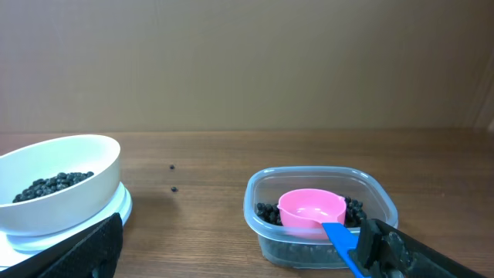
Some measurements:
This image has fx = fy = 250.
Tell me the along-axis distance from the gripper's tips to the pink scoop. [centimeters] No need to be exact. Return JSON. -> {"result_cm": 16}
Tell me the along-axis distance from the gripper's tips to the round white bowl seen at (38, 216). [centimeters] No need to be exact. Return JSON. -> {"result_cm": 13}
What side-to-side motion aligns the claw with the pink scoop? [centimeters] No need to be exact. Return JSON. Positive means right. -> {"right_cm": 8}
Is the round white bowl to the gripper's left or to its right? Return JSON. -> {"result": "left"}
